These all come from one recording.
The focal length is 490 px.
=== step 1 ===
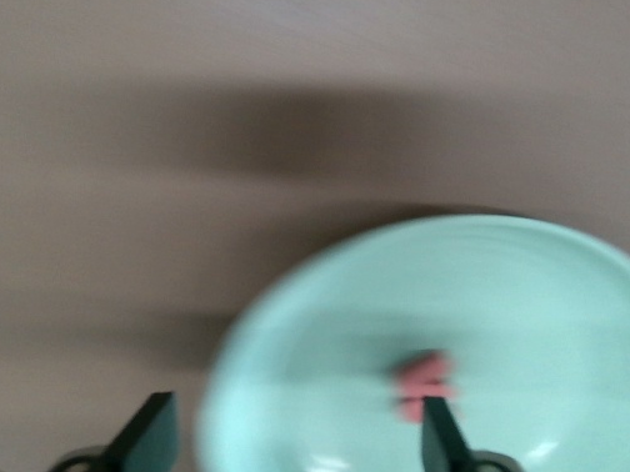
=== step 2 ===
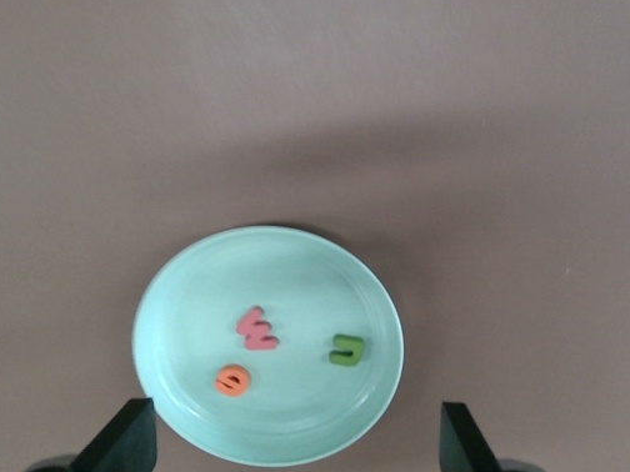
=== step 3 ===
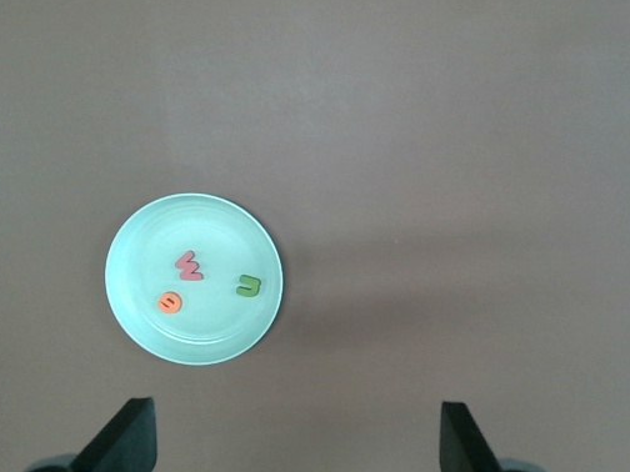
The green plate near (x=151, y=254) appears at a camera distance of 564 millimeters.
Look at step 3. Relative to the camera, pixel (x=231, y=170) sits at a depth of 552 millimeters.
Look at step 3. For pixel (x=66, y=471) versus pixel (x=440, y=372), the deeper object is pixel (x=440, y=372).
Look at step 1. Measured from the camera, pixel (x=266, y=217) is 186 millimeters away.
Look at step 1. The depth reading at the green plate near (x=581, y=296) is 186 millimeters.
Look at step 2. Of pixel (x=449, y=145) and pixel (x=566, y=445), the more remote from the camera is pixel (x=566, y=445).
